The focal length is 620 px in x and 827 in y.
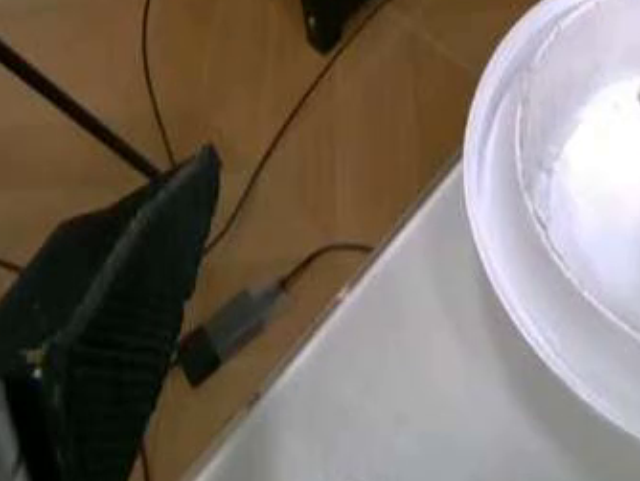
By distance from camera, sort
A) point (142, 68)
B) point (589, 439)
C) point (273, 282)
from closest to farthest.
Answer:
point (589, 439) < point (273, 282) < point (142, 68)

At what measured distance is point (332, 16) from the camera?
1207 millimetres

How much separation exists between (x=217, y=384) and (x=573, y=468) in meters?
0.921

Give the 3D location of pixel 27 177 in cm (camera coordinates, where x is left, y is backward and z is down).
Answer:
(53.1, -124.1, -9.3)

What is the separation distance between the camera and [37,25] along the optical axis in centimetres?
142.0

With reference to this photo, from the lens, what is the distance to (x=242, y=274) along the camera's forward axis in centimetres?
107.2

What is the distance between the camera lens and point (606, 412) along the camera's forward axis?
0.110m

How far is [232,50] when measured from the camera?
1301 mm

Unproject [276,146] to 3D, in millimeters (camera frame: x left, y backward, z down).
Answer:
(74, -1176, -133)

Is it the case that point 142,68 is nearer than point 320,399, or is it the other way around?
point 320,399

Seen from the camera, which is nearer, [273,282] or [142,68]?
[273,282]

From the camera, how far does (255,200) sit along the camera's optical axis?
1133 millimetres

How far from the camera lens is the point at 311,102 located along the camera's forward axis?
3.962ft

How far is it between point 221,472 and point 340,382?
0.082ft

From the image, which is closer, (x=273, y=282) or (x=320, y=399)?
(x=320, y=399)

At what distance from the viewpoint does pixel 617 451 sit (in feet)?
0.361

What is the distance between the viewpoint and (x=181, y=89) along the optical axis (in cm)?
127.6

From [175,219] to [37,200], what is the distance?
120.6 centimetres

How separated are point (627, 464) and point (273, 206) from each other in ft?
3.359

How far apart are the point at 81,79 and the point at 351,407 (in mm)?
1324

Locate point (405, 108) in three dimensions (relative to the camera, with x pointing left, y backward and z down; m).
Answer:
(-0.165, -1.163, -0.190)

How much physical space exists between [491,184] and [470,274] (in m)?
0.016

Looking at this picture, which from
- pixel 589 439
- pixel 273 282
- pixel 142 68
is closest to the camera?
pixel 589 439
